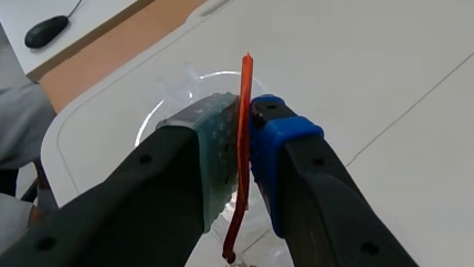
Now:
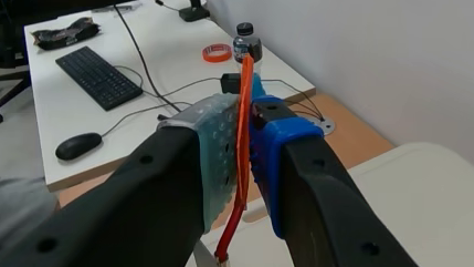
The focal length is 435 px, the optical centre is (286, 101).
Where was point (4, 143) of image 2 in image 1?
[3, 75]
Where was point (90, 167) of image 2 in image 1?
[63, 48]
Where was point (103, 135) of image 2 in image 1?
[69, 16]
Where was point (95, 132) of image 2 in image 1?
[60, 15]
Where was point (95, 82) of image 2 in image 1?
out of view
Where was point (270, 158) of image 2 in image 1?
on the gripper
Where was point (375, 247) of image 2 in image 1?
on the gripper
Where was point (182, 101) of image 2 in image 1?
out of view
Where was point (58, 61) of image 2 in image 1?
out of view
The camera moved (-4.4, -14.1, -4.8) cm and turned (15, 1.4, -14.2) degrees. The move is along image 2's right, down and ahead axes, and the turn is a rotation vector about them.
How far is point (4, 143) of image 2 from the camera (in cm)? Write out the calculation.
Match in image 1: (3, 75)
Lens distortion: small
Corrected for the turn = (3, 75) rotated by (-15, -1.4, 14.2) degrees = (-10, 117)
Disparity in y = 117 - 143 = -26 px
Pixels from centre = 117 - 101 = 16 px
Depth = (focal length × move down - pixels from centre × move ahead) / disparity = (435 × (-14.1) - 16 × (-4.8)) / (-26) = (-6133.5 - (-76.8)) / (-26) = -6056.7 / (-26) = 232.9 cm
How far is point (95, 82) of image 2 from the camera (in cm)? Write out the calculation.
Match in image 1: out of view, so can't triangulate
Depth ≈ 127.3 cm
